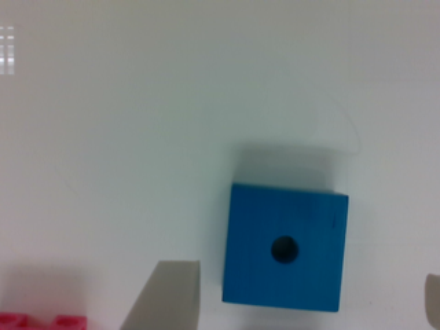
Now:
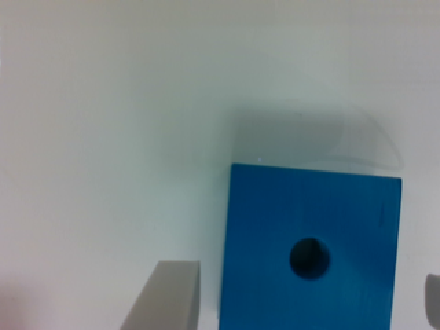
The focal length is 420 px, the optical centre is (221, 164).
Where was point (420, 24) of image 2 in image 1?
[368, 82]
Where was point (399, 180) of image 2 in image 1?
[346, 197]
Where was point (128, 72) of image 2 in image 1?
[159, 116]
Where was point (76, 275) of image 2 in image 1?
[121, 260]
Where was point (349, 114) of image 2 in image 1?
[317, 147]
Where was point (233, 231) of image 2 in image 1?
[232, 231]
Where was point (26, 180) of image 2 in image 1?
[86, 192]
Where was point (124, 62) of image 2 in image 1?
[156, 109]
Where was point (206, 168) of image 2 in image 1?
[214, 184]
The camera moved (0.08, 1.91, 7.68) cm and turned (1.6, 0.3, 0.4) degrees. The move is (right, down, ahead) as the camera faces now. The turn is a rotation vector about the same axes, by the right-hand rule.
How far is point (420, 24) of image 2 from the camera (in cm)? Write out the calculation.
Same point in image 1: (368, 82)
Lens distortion: small
With the camera's turn undone = (368, 82) rotated by (-1.6, -0.3, -0.4) degrees = (364, 93)
Shift in y = 93 - 24 = 69 px
Pixels from centre = 93 - 164 = -71 px
Depth = (focal length · move down - pixels from centre · move ahead) / shift = (420 · 1.91 - (-71) · 7.68) / 69 = (802.2 - (-545.28)) / 69 = 1347.48 / 69 = 19.5 cm
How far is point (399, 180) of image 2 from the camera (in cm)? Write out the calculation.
Same point in image 1: (346, 197)
Lens distortion: small
With the camera's turn undone = (346, 197) rotated by (-1.6, -0.3, -0.4) degrees = (344, 208)
Shift in x = 344 - 399 = -55 px
Pixels from centre = 344 - 221 = 123 px
Depth = (focal length · move right - pixels from centre · move ahead) / shift = (420 · 0.08 - 123 · 7.68) / (-55) = (33.6 - 944.64) / (-55) = -911.04 / (-55) = 16.6 cm
